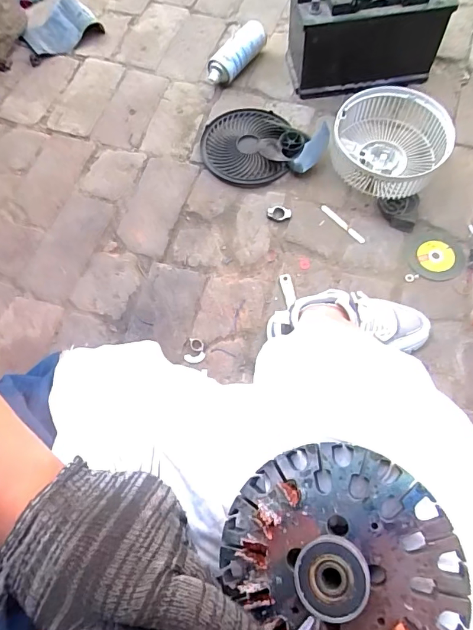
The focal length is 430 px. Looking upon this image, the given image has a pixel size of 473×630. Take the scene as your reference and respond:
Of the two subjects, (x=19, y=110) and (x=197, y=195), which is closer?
(x=197, y=195)

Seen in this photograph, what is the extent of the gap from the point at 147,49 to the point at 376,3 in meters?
0.56

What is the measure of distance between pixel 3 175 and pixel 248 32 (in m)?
0.64

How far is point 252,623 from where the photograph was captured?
8.79 inches

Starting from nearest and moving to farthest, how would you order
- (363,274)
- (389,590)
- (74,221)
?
(389,590) → (363,274) → (74,221)

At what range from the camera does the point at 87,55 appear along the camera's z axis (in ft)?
3.55

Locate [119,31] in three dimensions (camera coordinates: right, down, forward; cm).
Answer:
(-29.8, -72.6, 110.1)

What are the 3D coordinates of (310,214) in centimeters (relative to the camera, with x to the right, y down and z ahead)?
(14.7, -20.2, 86.3)

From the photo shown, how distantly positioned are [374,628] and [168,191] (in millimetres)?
826

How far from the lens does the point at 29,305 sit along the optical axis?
83.2 cm

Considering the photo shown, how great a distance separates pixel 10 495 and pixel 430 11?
990 millimetres

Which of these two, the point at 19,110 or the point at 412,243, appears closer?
the point at 412,243

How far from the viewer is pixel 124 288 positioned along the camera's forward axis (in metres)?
0.83

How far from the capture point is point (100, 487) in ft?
0.84

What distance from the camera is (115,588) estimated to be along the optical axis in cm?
20.7

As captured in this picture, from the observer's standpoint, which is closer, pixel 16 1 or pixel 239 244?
pixel 239 244

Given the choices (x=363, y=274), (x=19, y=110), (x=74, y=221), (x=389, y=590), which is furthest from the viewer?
(x=19, y=110)

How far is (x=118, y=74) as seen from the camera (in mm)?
1038

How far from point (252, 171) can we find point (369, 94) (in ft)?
0.86

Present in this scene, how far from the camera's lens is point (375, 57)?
879mm

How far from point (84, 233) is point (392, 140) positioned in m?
0.66

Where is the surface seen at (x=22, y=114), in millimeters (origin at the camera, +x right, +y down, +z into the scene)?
(-498, -468, 1005)

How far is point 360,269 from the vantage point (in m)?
0.81
